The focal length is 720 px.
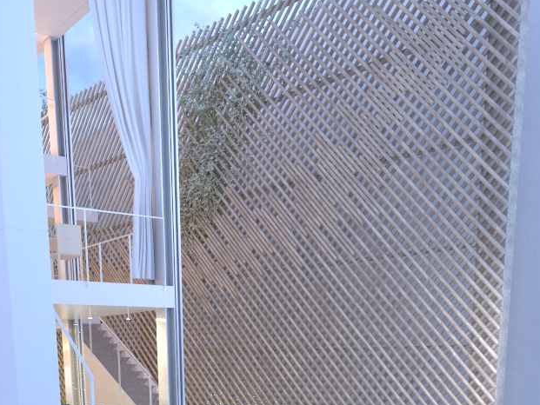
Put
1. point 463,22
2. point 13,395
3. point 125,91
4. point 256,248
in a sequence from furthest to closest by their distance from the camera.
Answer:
point 256,248 → point 463,22 → point 125,91 → point 13,395

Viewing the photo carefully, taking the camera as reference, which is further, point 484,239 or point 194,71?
point 194,71

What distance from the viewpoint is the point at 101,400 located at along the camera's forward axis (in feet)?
27.8

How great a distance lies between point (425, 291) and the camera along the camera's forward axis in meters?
6.24

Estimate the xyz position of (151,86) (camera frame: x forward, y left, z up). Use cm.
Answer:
(616, 89, 79)

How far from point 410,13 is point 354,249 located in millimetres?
1783

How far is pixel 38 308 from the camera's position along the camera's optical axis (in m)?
3.19

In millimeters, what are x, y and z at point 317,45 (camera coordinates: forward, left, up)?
(7479, -407, 1252)

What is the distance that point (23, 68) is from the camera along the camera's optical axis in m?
3.38

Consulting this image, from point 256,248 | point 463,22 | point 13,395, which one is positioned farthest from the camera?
point 256,248

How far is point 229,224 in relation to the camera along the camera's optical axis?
26.4 ft

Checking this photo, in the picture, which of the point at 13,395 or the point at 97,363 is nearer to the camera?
the point at 13,395

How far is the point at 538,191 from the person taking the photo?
6.87 m

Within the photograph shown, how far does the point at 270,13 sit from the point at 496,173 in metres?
3.12

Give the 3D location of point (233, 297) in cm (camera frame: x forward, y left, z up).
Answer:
(785, 38, -93)

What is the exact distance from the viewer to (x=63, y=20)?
291 inches

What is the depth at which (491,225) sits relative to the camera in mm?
5958

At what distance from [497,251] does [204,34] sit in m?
4.17

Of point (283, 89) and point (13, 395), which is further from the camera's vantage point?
point (283, 89)

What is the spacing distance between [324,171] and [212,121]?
167 centimetres

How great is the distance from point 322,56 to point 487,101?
1.83 metres

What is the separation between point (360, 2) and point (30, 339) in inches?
196

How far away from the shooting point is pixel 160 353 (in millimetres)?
5786
